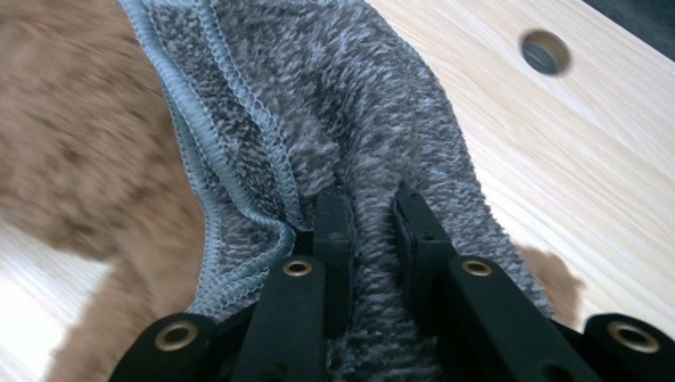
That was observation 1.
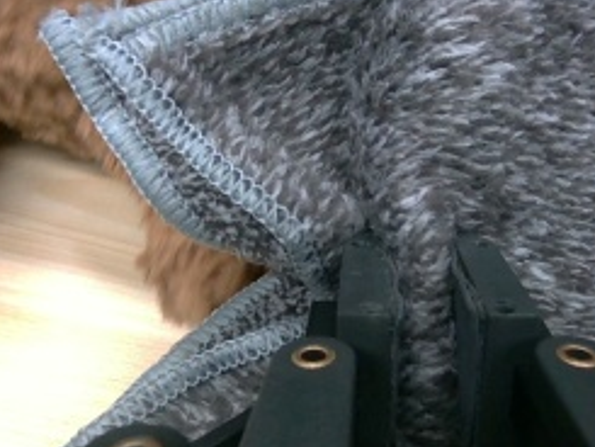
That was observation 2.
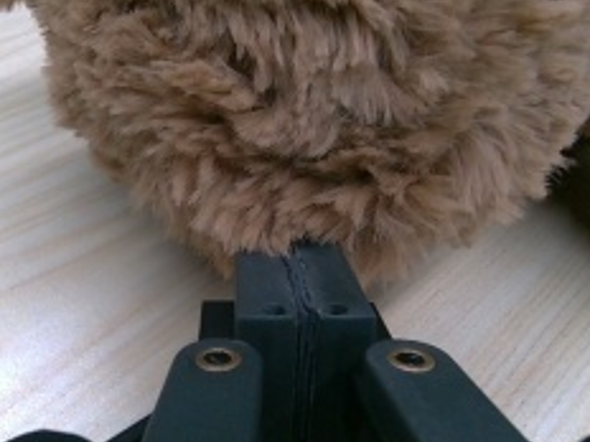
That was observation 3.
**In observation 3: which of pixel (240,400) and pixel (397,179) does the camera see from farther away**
pixel (397,179)

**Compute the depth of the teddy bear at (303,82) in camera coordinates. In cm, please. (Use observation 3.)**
10.8

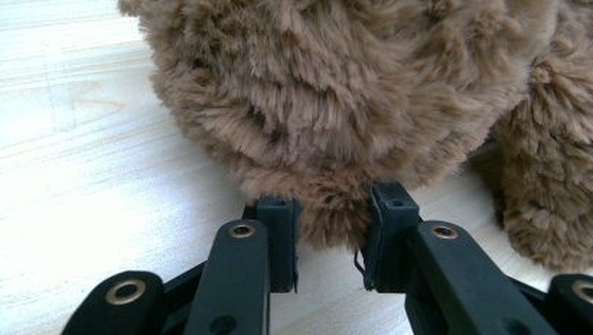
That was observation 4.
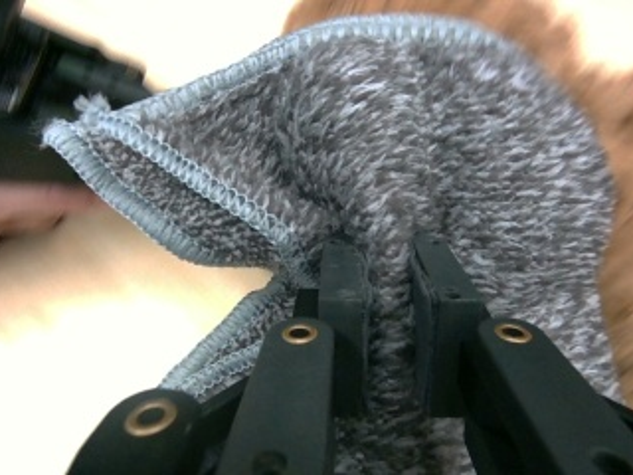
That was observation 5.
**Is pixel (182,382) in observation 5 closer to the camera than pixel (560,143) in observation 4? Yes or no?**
yes

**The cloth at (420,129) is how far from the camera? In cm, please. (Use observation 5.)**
11.4

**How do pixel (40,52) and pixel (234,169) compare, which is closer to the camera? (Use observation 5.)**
pixel (234,169)

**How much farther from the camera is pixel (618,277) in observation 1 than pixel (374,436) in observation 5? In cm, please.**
16.0

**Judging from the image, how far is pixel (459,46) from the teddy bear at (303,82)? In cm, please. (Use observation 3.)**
3.0

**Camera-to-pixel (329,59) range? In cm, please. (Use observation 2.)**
9.9

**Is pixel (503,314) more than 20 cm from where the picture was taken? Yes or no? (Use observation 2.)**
no

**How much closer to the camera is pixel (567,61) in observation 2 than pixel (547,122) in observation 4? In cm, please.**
3.9

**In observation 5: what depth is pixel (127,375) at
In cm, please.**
20.7

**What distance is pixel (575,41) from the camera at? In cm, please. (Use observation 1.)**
31.6

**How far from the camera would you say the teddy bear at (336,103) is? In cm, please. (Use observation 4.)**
7.8

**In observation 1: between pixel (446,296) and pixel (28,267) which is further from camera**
pixel (28,267)

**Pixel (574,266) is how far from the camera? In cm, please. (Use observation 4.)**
14.4

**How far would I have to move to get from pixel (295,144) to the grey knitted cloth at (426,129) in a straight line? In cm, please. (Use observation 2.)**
2.5

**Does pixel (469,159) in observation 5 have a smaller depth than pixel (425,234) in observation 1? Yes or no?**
no

